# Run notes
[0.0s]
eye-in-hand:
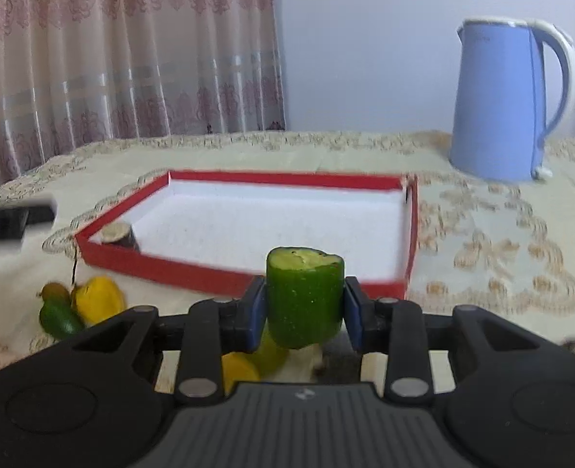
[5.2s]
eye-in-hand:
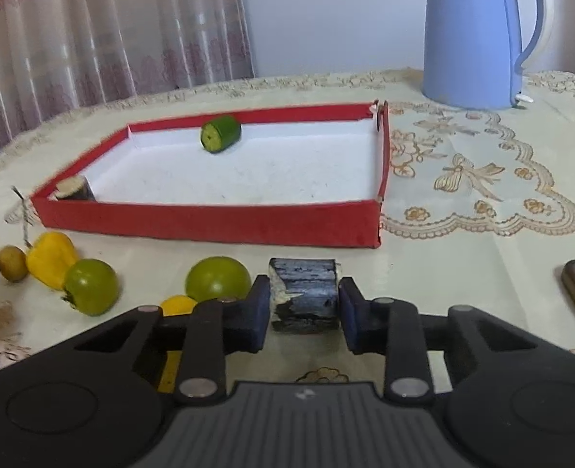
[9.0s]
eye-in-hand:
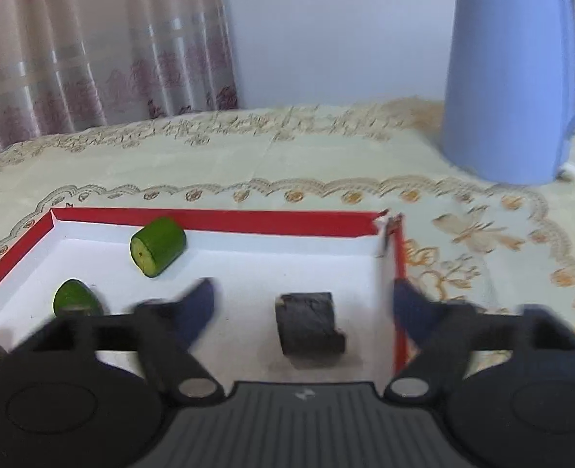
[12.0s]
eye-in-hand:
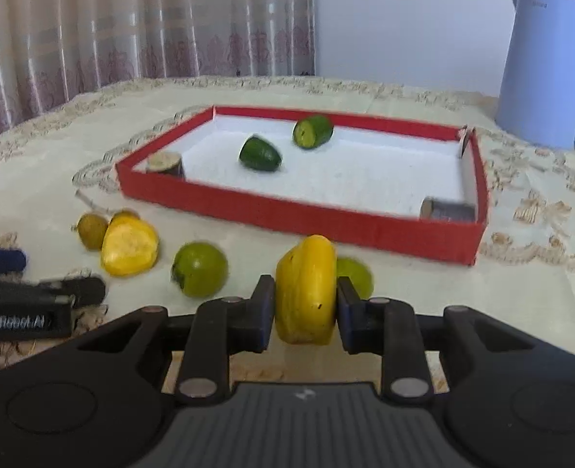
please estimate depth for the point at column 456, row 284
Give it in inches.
8.5
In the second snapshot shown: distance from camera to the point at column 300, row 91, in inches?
21.9
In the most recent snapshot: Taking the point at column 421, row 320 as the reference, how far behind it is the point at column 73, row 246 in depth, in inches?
6.8
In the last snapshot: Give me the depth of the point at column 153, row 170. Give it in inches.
11.6
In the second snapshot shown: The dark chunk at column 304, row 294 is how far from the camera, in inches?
6.2
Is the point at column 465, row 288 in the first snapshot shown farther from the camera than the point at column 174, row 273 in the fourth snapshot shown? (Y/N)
Y.
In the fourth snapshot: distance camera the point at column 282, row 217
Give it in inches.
10.2
